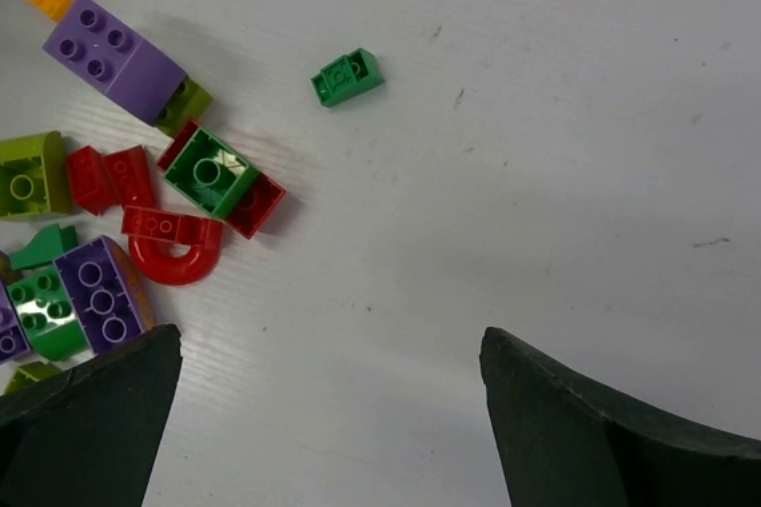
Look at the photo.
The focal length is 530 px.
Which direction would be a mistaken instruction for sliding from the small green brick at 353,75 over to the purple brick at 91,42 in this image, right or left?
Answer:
right
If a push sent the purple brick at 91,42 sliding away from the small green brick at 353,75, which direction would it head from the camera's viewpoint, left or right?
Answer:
left
